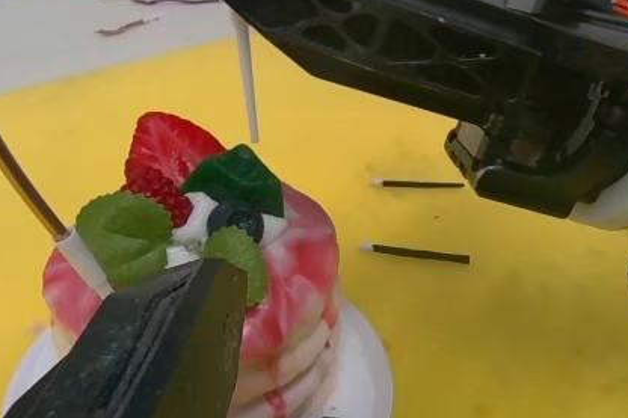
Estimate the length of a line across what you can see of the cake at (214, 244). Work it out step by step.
Real size ≈ 9.8 cm
Opposite edges: (142, 118), (312, 414)
Size in the image = √((312 − 142)² + (414 − 118)²) = 341 px
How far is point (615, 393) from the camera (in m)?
0.226
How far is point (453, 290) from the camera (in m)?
0.264
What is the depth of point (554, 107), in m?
0.138
